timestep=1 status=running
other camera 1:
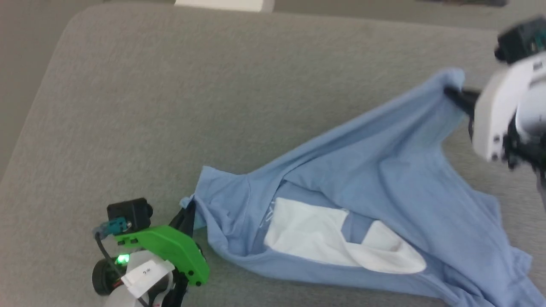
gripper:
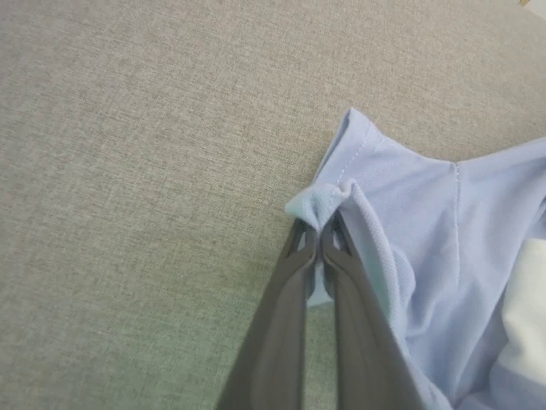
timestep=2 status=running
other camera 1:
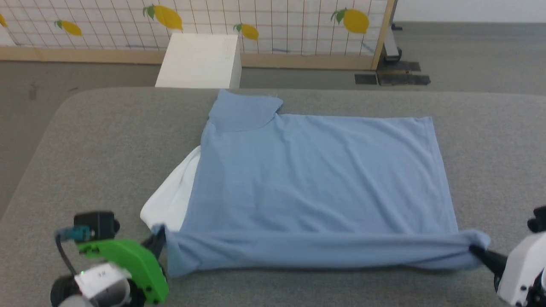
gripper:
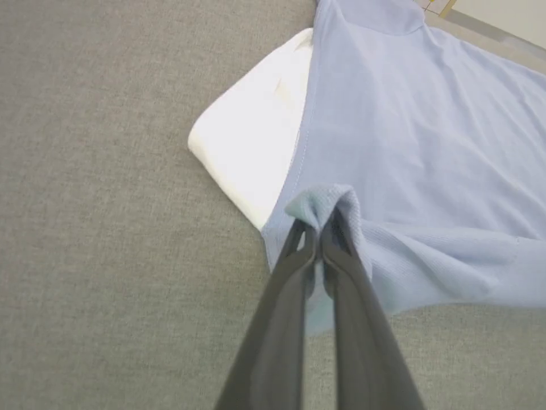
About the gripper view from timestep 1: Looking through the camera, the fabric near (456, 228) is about 140 millimeters away.
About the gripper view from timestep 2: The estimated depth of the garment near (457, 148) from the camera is 253 millimeters.
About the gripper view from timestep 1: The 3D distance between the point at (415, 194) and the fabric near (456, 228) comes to 28 millimeters.
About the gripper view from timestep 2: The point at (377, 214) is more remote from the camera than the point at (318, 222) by 110 millimeters.
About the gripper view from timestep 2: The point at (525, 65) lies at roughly 353 millimeters from the camera.
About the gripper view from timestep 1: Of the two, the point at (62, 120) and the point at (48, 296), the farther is the point at (62, 120).
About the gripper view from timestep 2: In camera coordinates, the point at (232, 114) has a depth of 224 millimeters.
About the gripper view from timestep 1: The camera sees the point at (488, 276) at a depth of 131 millimeters.
